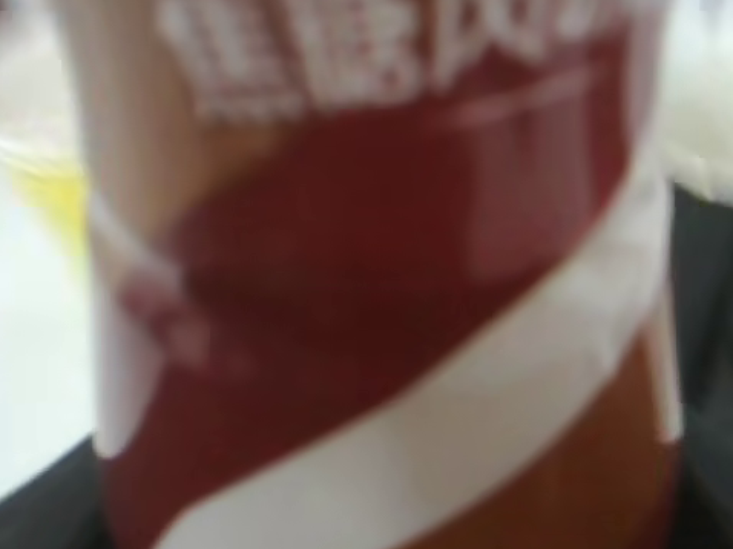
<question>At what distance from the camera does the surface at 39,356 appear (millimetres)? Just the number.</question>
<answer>340</answer>
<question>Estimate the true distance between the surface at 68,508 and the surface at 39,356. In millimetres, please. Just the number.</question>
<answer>284</answer>
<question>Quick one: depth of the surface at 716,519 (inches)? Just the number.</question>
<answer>2.9</answer>
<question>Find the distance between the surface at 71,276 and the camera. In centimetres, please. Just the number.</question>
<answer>37.3</answer>
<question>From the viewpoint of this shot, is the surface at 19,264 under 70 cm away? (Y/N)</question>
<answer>Y</answer>
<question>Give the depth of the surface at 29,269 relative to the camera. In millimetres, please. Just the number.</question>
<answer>381</answer>
